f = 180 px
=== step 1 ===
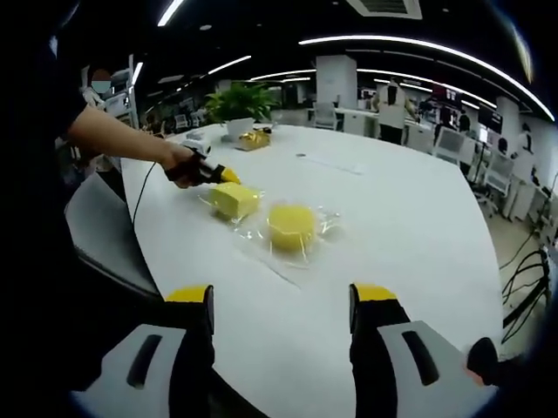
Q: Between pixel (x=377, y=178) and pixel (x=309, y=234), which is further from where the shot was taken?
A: pixel (x=377, y=178)
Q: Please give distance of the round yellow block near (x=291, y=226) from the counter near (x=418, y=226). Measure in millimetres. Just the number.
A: 268
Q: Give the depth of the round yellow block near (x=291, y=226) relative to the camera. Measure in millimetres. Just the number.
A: 278
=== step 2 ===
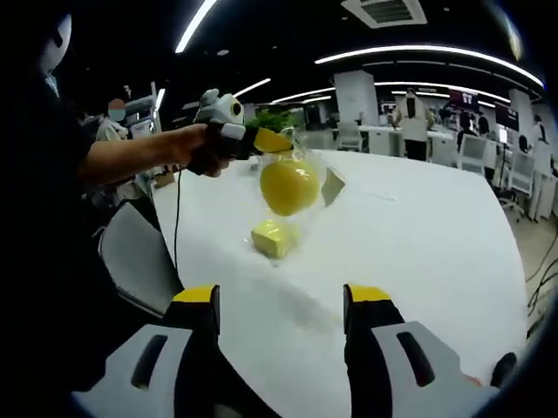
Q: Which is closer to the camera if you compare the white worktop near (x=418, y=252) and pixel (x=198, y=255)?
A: white worktop near (x=418, y=252)
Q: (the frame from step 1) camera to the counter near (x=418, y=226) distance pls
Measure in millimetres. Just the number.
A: 300
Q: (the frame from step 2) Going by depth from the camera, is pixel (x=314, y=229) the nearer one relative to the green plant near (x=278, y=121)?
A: Yes.
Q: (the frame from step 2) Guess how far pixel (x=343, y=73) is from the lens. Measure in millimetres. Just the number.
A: 4185
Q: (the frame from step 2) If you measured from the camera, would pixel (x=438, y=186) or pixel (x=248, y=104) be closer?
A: pixel (x=438, y=186)
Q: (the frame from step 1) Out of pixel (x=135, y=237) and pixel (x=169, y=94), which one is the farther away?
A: pixel (x=169, y=94)
